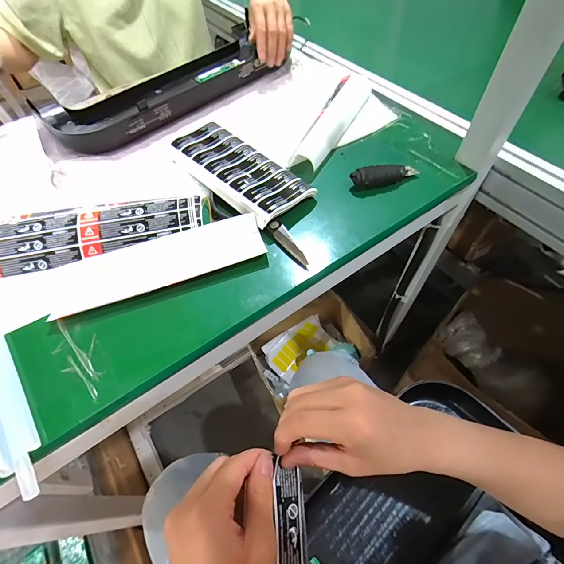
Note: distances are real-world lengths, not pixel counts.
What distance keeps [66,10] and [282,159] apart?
63.9 cm

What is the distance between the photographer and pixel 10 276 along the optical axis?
0.388 m

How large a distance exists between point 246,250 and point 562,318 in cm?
81.7

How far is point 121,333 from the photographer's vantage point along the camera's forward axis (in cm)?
34.7

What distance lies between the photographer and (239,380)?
1.127 metres

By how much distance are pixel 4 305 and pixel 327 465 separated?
0.390 metres

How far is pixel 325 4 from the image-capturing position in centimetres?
120.1

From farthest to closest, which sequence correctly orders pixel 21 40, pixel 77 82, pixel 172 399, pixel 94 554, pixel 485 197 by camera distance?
1. pixel 77 82
2. pixel 172 399
3. pixel 21 40
4. pixel 94 554
5. pixel 485 197

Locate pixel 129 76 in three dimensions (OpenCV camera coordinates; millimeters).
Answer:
(-376, -505, 789)

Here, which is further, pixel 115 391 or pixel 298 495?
pixel 115 391

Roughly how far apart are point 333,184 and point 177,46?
2.013ft

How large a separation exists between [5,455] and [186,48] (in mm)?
865

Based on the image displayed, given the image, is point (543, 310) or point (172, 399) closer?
point (543, 310)

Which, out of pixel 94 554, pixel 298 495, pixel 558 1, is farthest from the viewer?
pixel 94 554

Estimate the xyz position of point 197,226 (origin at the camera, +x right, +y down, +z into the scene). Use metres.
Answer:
(-0.106, -0.069, 0.402)

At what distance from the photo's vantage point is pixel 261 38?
1.804 ft

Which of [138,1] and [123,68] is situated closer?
[138,1]

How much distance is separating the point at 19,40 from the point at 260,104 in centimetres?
57.3

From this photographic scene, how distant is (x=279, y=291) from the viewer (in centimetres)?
36.2

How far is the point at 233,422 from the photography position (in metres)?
1.088

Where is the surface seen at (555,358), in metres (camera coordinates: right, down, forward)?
(0.742, 0.206, 0.869)

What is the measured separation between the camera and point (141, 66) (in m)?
0.770

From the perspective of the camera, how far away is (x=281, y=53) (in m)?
0.577
